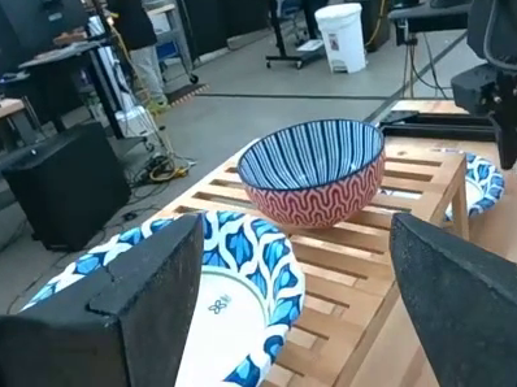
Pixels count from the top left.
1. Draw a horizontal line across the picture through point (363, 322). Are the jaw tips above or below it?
In the picture, the jaw tips are above point (363, 322).
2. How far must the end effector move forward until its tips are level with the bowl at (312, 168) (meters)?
Around 0.270 m to go.
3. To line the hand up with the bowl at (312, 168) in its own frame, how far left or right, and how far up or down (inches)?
Move 1.5 in right and 3.5 in down.
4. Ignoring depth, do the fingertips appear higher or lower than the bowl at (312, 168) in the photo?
The fingertips are lower in the photo.
